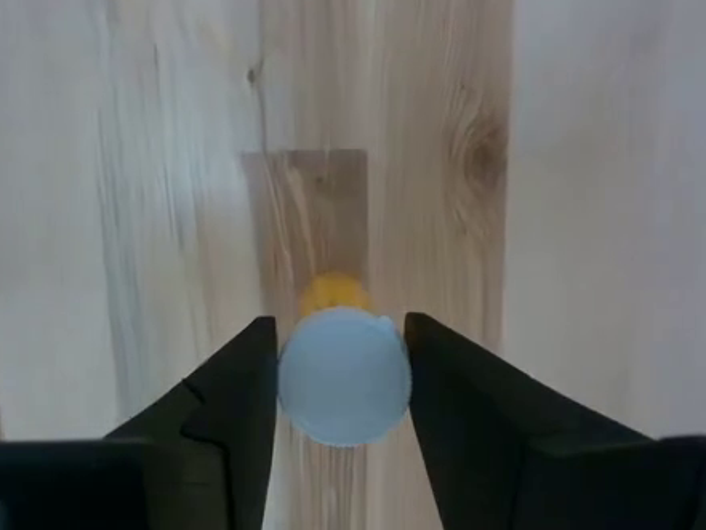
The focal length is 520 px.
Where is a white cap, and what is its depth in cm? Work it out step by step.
Pixel: (343, 365)
Opposite edges: (344, 308), (344, 445)
Span in the image = 445 - 308 = 137 px
True span ≈ 2.6 cm
Depth = focal length × true span / span in the image = 520 × 2.6 / 137 = 9.9 cm
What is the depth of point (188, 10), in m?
0.161
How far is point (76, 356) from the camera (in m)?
0.181
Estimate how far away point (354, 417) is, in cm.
9.7
